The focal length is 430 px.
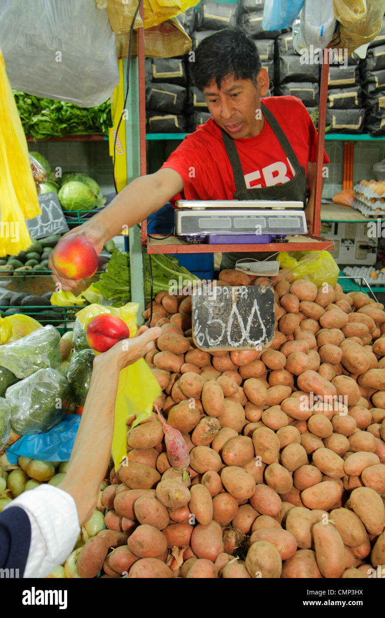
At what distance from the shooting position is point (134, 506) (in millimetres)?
1477

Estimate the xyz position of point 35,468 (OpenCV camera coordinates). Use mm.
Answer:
(-664, 675, 1814)

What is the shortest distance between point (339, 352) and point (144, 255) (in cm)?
113

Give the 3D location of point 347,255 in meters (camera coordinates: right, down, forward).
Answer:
(1.74, -0.60, 4.83)

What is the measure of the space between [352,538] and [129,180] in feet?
6.10

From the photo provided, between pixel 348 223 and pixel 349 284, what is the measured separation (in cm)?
77

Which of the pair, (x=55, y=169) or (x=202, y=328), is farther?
(x=55, y=169)

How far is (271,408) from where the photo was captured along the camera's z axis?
174cm

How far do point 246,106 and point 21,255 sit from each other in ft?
7.94

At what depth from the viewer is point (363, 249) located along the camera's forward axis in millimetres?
4805

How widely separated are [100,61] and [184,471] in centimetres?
171

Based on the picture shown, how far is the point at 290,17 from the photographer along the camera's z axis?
204 centimetres

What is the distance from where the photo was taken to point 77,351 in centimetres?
225

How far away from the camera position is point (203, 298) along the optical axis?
175 cm

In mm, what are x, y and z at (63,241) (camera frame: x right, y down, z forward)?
(-299, -156, 994)

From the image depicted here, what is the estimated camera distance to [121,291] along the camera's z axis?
8.38ft

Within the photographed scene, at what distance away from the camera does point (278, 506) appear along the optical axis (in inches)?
59.7

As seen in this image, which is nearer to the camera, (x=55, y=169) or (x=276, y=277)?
(x=276, y=277)

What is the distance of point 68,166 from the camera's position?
4840 mm

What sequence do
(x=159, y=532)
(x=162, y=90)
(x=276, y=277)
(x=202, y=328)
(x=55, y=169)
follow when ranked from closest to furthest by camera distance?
(x=159, y=532) → (x=202, y=328) → (x=276, y=277) → (x=162, y=90) → (x=55, y=169)

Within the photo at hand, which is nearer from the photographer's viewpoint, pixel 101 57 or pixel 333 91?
pixel 101 57

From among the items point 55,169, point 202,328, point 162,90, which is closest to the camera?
point 202,328

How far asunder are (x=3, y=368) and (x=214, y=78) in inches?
64.1
